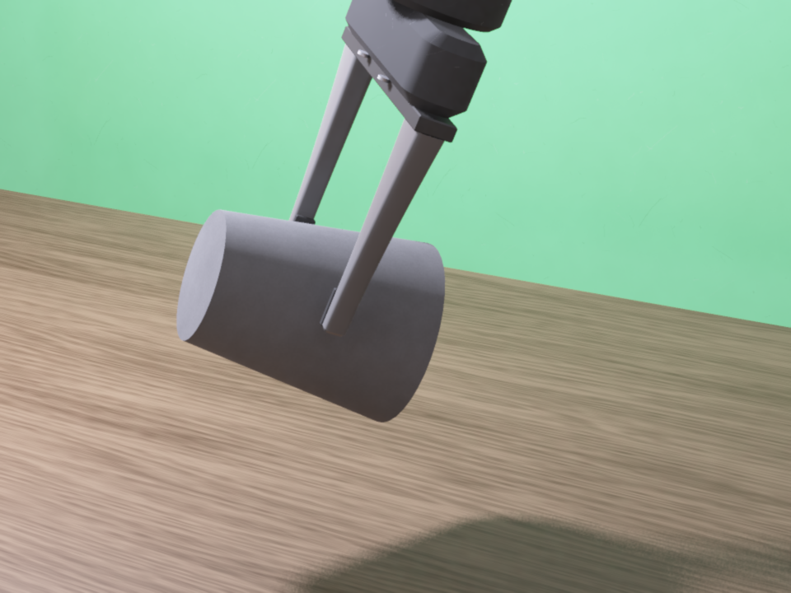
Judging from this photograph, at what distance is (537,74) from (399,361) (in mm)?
543

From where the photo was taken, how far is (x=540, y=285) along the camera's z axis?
1068 millimetres

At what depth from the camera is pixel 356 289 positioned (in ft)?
2.057

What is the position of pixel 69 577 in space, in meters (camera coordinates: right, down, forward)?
(-0.127, 0.110, 0.672)

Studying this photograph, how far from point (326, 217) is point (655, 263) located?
0.269m

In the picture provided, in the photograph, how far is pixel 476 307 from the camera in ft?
3.352

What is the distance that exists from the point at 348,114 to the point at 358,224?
58.1 centimetres

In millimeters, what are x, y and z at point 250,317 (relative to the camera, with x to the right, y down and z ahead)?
(-54, 8, 644)

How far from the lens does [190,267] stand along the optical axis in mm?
681

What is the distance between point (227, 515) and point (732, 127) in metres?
0.505

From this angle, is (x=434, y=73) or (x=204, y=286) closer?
(x=434, y=73)

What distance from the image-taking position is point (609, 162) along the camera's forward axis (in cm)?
114.9

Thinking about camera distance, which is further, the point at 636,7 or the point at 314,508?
the point at 636,7

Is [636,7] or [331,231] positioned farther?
[636,7]

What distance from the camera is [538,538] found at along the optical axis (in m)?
0.709

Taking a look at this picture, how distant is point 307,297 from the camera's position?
647mm

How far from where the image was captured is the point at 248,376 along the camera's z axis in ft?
2.954
